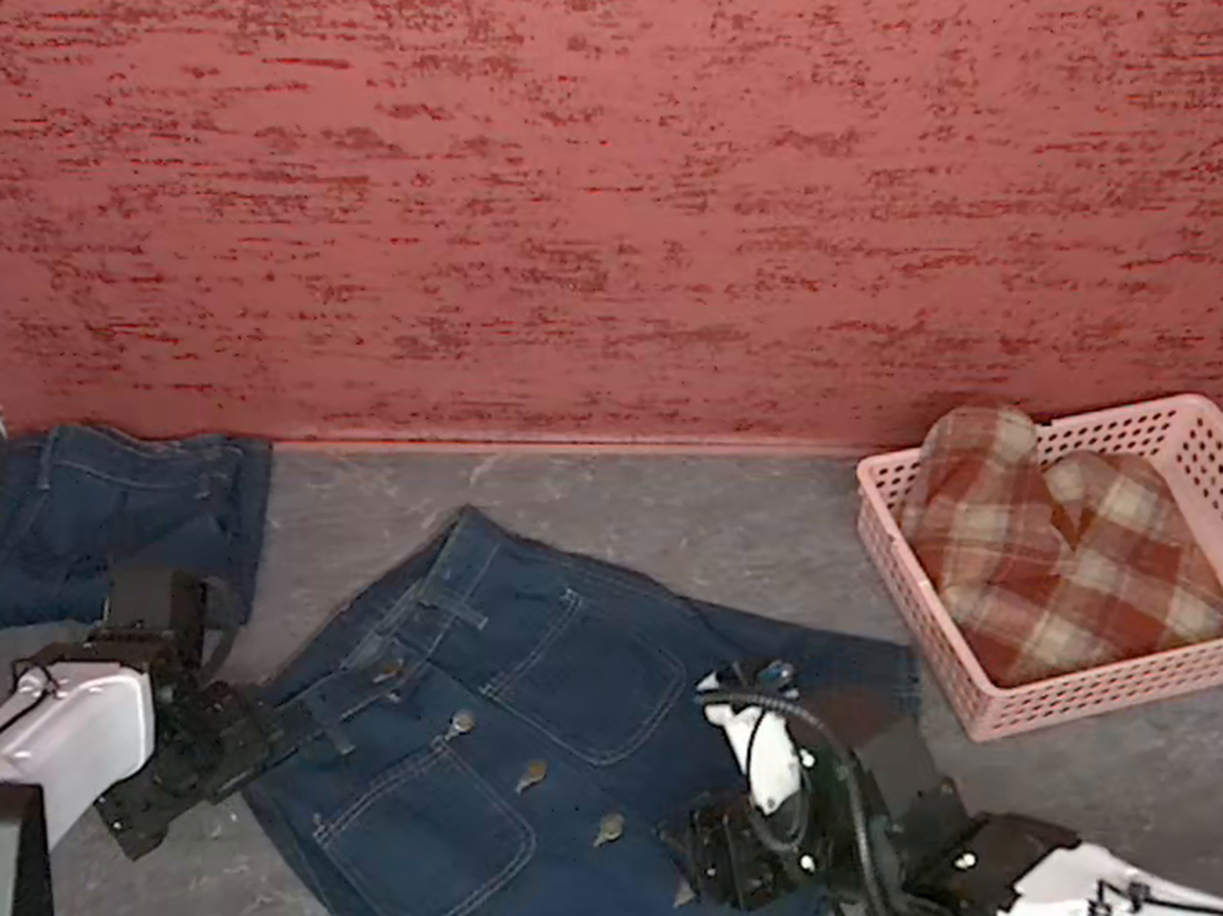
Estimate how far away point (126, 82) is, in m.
0.98
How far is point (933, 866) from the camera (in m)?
0.67
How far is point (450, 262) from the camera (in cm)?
110.6
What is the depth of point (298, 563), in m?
1.15
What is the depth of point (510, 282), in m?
1.12
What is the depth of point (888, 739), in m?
0.67
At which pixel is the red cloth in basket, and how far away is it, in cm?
(1007, 541), 107.0 cm
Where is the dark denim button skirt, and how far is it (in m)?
(51, 485), 1.135 m
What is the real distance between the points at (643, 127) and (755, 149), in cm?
9.1
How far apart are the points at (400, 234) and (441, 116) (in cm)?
11.7
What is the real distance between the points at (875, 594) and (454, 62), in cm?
55.4
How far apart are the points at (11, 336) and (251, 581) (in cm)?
31.6
